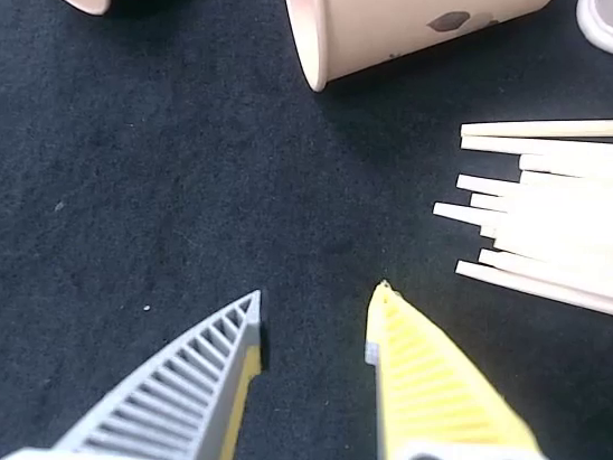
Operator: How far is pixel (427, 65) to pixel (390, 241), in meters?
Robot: 0.074 m
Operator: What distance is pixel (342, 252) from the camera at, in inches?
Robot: 7.1 in
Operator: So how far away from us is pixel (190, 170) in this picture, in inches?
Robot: 7.9 in
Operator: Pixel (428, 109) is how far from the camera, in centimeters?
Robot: 19.4 cm
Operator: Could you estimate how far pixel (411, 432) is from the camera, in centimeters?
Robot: 8.8 cm
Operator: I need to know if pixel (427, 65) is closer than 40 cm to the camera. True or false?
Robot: true
